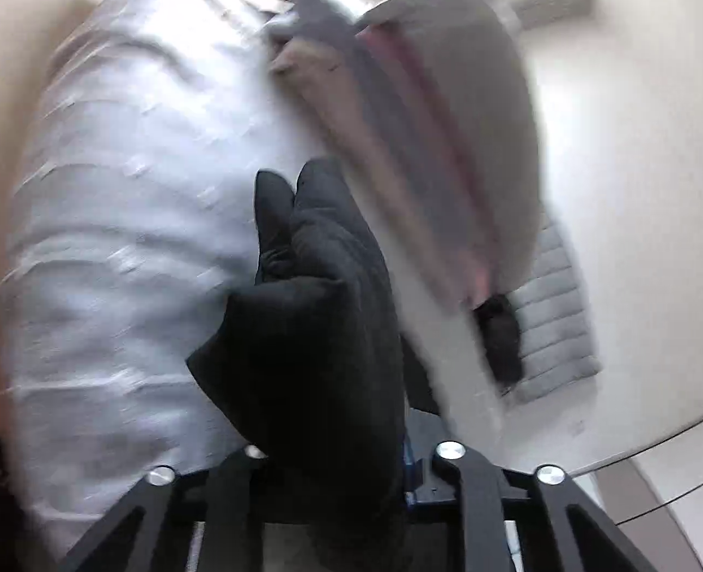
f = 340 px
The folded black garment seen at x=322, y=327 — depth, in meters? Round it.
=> It's roughly 0.07 meters from the lens.
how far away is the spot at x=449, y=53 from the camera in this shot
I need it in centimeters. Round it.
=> About 49 centimeters.
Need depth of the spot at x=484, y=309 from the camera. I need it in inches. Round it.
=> Approximately 58 inches.
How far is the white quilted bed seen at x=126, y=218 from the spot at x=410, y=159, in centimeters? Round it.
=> Roughly 63 centimeters in a straight line.
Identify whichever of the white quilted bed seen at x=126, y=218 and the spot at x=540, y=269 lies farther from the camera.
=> I'd go with the spot at x=540, y=269.
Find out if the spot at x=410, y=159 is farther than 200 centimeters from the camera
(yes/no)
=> no
